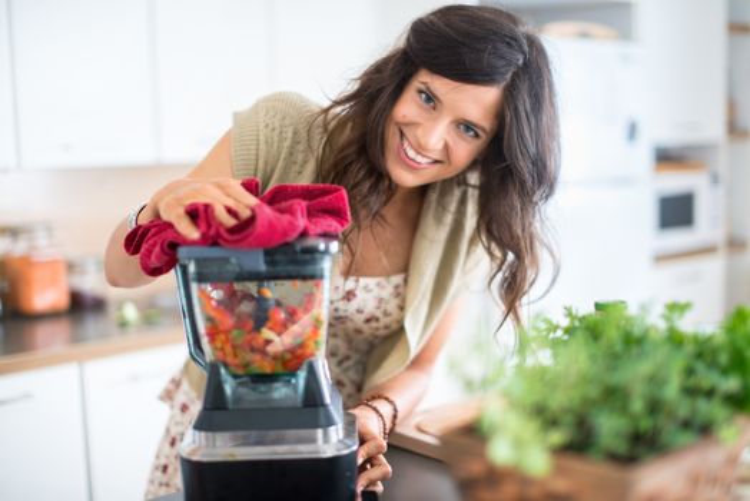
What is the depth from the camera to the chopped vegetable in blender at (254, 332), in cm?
97.1
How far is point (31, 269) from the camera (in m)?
2.58
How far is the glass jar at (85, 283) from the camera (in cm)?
270.9
